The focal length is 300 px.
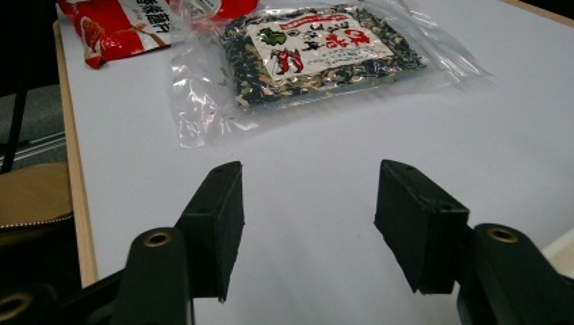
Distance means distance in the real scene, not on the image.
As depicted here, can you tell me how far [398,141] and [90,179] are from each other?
0.742ft

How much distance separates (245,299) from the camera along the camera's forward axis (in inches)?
6.00

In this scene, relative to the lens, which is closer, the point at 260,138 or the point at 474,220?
the point at 474,220

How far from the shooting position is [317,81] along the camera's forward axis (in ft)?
0.828

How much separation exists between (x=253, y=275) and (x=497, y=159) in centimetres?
18.7

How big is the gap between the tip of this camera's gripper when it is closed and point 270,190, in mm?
87

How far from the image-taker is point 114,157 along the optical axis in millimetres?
219

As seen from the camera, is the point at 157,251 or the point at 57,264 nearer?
the point at 157,251

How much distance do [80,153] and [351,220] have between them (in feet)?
0.676

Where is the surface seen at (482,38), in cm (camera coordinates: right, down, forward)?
(21.4, -13.5, 31.8)

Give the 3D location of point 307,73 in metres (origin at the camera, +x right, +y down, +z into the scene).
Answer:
(0.019, -0.078, 0.260)

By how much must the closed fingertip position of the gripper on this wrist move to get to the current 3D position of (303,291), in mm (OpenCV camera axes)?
(0, 61, 42)

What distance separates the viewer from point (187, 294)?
52mm

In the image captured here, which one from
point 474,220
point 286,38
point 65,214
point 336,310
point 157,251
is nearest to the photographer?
point 157,251

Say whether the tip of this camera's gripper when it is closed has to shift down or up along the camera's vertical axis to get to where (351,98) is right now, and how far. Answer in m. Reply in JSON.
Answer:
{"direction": "up", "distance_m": 0.062}

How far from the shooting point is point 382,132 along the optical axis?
9.01 inches

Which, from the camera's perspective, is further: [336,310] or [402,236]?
[336,310]

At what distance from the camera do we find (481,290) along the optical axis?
0.061m

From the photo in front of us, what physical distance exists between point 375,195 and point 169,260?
0.155m

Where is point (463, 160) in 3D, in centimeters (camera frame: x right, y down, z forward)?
(12.6, -0.1, 20.9)

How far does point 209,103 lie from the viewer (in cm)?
24.4

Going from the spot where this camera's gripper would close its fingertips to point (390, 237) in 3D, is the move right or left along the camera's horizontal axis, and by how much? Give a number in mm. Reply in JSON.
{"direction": "right", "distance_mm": 24}

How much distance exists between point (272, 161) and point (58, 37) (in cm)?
33.4

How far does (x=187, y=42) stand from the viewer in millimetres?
306

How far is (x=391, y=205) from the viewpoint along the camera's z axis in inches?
3.58

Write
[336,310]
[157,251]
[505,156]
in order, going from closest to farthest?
[157,251]
[336,310]
[505,156]

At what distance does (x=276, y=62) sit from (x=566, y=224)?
238 millimetres
